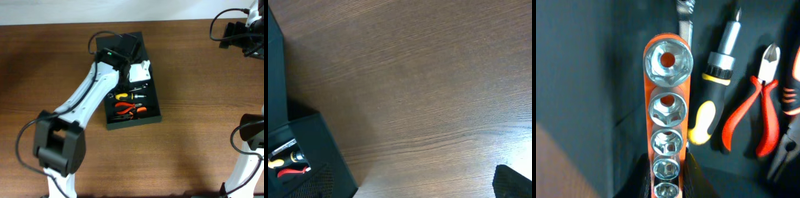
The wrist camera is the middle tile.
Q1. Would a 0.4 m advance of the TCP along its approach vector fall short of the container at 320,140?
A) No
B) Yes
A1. A

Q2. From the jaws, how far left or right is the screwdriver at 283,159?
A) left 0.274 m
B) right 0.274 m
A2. A

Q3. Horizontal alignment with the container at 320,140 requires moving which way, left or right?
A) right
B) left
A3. B

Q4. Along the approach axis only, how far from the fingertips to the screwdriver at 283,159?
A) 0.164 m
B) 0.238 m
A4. B

